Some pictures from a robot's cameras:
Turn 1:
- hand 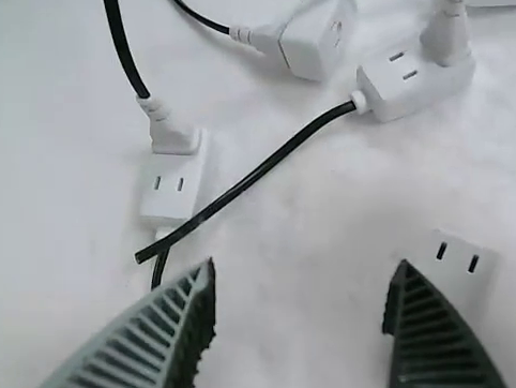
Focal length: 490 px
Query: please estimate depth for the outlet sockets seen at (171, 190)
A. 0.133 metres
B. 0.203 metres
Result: B.
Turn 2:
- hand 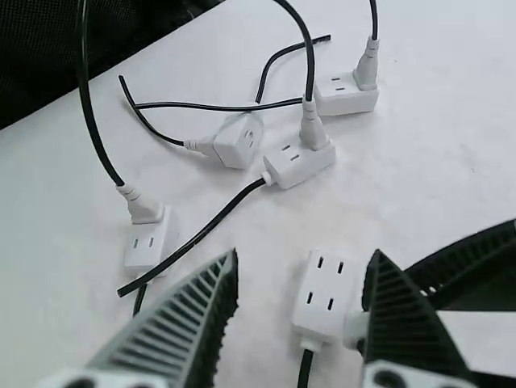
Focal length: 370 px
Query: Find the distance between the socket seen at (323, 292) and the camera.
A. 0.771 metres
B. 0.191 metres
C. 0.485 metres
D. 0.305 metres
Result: B.
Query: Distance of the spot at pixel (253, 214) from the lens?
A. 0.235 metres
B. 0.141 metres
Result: A.
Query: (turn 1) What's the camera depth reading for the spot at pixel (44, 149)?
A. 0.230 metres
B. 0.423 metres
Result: A.
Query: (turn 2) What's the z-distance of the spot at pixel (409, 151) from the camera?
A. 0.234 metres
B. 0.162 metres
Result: A.
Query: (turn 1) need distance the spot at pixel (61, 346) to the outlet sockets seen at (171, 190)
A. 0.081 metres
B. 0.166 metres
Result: A.
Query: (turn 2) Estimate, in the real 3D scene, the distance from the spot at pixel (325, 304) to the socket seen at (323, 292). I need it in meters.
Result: 0.006 metres
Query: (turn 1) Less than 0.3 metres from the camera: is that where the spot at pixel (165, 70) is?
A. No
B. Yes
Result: B.
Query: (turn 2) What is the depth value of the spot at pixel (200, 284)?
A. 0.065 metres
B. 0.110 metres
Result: B.
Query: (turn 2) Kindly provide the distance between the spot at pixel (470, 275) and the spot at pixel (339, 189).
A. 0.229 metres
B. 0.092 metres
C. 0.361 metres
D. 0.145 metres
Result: D.
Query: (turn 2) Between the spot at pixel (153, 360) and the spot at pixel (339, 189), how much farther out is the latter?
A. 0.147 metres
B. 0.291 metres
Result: A.
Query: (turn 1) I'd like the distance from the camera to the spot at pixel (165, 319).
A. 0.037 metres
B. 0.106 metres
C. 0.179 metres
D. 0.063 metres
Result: B.
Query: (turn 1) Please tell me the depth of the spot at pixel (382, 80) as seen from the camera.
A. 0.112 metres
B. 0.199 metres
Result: B.
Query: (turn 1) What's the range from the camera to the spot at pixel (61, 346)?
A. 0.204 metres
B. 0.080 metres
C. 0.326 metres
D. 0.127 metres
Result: A.
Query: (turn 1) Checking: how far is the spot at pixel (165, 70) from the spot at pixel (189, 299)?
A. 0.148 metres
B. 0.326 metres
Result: A.
